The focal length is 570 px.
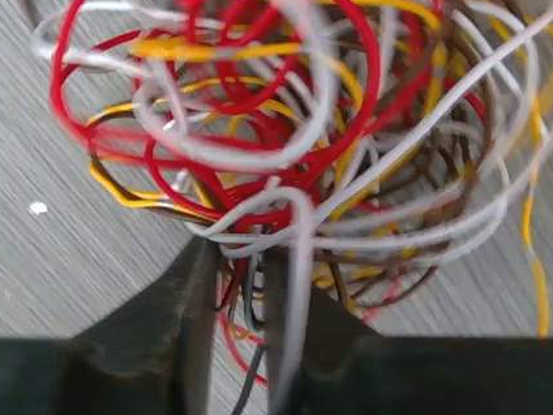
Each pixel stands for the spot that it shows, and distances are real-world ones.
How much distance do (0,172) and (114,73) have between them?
0.05 m

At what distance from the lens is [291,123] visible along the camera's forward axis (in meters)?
0.13

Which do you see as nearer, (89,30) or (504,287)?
(89,30)

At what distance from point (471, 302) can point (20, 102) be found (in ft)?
0.49

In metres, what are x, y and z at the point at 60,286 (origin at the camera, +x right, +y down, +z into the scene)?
(-0.071, 0.026, 0.184)

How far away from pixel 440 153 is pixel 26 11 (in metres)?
0.11

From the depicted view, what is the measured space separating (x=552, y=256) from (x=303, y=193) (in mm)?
97

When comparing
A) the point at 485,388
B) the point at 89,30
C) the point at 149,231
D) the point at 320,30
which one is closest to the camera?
the point at 485,388

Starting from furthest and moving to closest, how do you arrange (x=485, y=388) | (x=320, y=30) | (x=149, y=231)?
(x=149, y=231), (x=320, y=30), (x=485, y=388)

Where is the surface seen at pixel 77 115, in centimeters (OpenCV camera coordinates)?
(-5.6, -2.6, 15.5)

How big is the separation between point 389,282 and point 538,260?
46mm

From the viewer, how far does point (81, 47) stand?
0.14m

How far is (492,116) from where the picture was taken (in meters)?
0.13

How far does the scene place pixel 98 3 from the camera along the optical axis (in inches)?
5.45

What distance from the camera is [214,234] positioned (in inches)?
5.30

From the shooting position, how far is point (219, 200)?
0.13 meters

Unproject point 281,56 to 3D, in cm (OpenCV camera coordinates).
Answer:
(0.1, -3.2, 11.8)

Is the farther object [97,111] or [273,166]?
[97,111]

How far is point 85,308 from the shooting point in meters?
0.19

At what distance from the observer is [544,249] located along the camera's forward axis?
17.3 cm

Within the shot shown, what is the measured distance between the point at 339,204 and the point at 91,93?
77mm

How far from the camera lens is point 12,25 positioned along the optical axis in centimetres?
14.3

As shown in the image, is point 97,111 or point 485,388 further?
point 97,111
